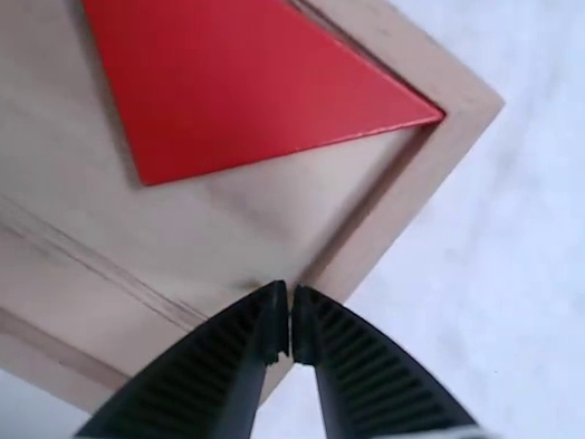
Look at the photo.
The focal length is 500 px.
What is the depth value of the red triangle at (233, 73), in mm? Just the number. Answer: 118
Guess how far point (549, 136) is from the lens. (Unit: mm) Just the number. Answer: 121
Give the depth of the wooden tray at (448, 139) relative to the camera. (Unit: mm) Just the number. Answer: 120
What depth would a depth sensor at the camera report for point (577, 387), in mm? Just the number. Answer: 142
